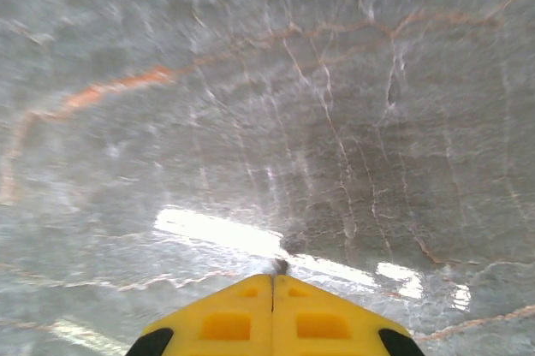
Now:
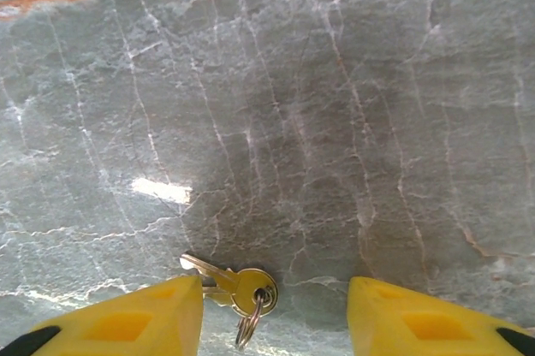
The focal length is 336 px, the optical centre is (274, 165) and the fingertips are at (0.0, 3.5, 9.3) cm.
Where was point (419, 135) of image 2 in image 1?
[385, 174]
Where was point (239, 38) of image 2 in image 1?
[265, 108]
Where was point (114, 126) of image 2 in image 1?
[178, 162]
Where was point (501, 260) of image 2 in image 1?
[448, 266]
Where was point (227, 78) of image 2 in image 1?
[257, 133]
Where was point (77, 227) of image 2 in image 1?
[144, 233]
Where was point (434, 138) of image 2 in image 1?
[395, 176]
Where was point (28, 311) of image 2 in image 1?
[100, 298]
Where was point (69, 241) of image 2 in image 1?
[137, 244]
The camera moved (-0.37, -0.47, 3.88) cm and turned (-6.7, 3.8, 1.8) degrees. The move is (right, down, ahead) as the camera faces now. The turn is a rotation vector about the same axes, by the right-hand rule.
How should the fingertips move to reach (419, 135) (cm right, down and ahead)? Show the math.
Same point in image 1: (385, 174)
Lens distortion: small
Without the rotation = (385, 174) rotated by (6.7, -3.8, -1.8) degrees = (361, 132)
Parallax in x = 361 − 419 = -58 px
Pixels from centre = 361 − 274 = 87 px
Depth = (focal length × move right − pixels from centre × move ahead) ÷ parallax = (336 × (-0.37) − 87 × 3.88) ÷ (-58) = (-124.32 − 337.56) ÷ (-58) = -461.88 ÷ (-58) = 8.0 cm
Right of the camera = (x − centre x) × depth ÷ focal length = (419 − 274) × 8.0 ÷ 336 = 3.5 cm
Down from the camera = (y − centre y) × depth ÷ focal length = (135 − 165) × 8.0 ÷ 336 = -0.7 cm
Offset = (right, down, depth) − fingertips = (3.5, -0.7, 8.0) − (0.0, 3.5, 9.3) = (3.5, -4.2, -1.3) cm
Would the fingertips close on that exact spot? no
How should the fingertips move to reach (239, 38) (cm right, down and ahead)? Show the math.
Same point in image 1: (265, 108)
Lens distortion: small
Without the rotation = (265, 108) rotated by (6.7, -3.8, -1.8) degrees = (240, 67)
Parallax in y = 67 − 38 = 29 px
Pixels from centre = 67 − 165 = -98 px
Depth = (focal length × move down − pixels from centre × move ahead) ÷ parallax = (336 × (-0.47) − (-98) × 3.88) ÷ 29 = (-157.92 − (-380.24)) ÷ 29 = 222.32 ÷ 29 = 7.7 cm
Right of the camera = (x − centre x) × depth ÷ focal length = (239 − 274) × 7.7 ÷ 336 = -0.8 cm
Down from the camera = (y − centre y) × depth ÷ focal length = (38 − 165) × 7.7 ÷ 336 = -2.9 cm
Offset = (right, down, depth) − fingertips = (-0.8, -2.9, 7.7) − (0.0, 3.5, 9.3) = (-0.8, -6.4, -1.6) cm
Would the fingertips close on that exact spot? no
